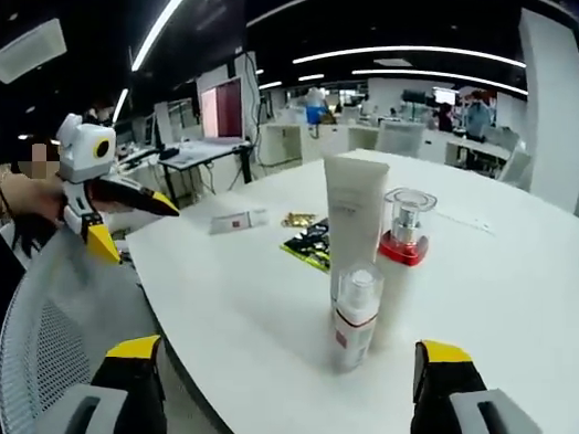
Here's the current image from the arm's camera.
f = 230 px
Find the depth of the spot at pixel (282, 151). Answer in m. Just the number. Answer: 3.96
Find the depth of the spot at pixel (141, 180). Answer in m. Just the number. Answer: 1.57
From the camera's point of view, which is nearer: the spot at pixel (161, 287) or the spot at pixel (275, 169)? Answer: spot at pixel (161, 287)
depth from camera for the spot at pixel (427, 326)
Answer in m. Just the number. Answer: 0.23
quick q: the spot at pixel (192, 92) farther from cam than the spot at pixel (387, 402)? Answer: Yes
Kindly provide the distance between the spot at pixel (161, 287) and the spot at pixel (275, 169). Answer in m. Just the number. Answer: 3.63
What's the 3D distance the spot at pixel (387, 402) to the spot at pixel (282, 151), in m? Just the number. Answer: 4.03
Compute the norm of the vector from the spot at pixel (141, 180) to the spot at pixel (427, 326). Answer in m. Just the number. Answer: 1.94
